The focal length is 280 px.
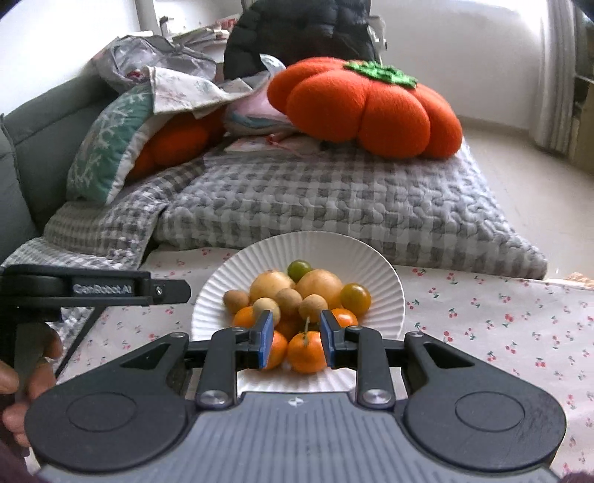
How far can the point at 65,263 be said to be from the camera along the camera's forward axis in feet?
1.221

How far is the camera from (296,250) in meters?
0.335

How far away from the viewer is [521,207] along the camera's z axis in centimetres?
93.6

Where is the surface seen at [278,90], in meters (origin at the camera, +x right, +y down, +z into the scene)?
(-0.027, -0.284, 0.425)

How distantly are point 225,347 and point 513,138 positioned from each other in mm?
2424

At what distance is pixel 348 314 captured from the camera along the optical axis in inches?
9.25

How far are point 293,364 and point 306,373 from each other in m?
0.015

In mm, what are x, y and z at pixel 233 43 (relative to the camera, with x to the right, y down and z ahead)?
(-249, -849, 869)

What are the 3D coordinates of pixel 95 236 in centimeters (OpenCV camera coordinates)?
(-39.2, -3.1, 44.1)

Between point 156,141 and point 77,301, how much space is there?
1.770ft

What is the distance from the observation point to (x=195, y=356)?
0.085 m

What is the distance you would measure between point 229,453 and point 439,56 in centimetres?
230.0

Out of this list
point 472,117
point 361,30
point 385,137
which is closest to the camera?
point 385,137

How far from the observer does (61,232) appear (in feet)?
1.701

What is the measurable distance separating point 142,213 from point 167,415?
0.450 m

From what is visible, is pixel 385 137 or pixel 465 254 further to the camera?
pixel 385 137

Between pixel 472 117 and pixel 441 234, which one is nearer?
pixel 441 234

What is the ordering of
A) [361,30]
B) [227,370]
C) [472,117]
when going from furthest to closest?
[472,117], [361,30], [227,370]

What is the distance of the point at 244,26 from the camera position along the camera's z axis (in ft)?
2.799

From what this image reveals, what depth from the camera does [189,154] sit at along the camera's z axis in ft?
1.854

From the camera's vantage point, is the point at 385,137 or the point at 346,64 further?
the point at 346,64

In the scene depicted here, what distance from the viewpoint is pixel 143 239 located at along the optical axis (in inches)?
15.89

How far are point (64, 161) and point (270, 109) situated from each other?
66.2 cm
